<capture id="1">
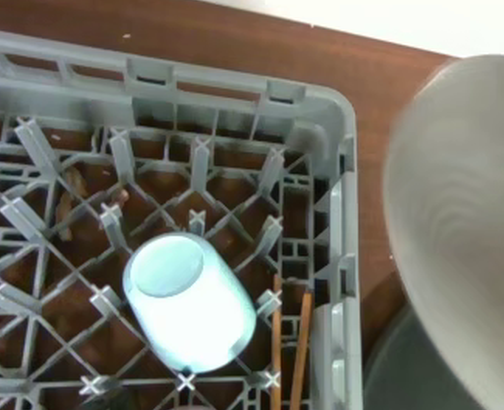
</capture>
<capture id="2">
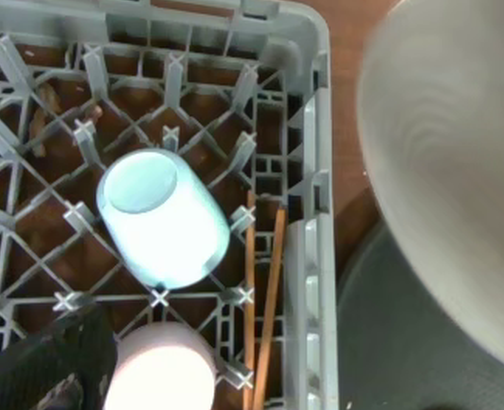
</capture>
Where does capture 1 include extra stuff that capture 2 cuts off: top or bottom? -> Top
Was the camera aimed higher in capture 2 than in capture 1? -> No
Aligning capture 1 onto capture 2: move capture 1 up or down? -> Up
